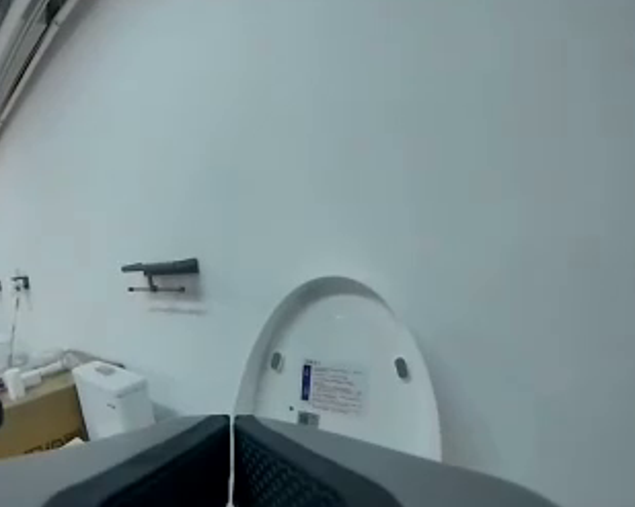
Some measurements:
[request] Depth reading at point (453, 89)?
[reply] roughly 60.2 centimeters
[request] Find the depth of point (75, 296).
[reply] roughly 128.6 centimeters
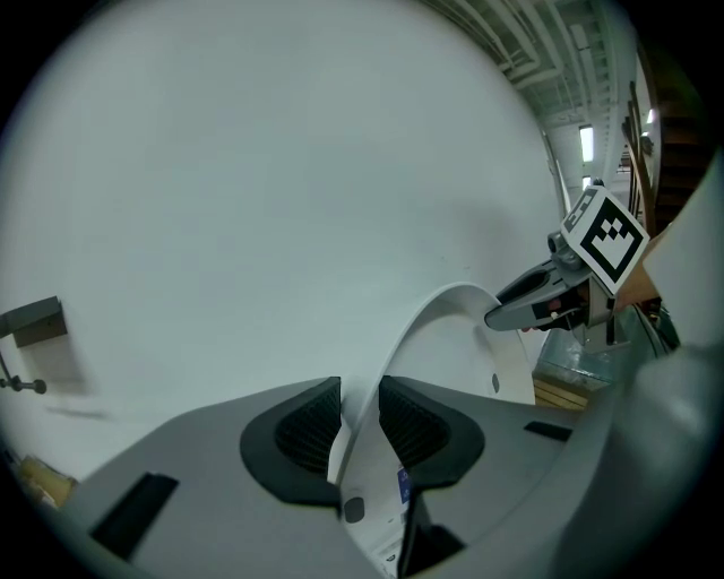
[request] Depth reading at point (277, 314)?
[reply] roughly 16.2 centimeters
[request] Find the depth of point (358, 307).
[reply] roughly 19.9 centimeters
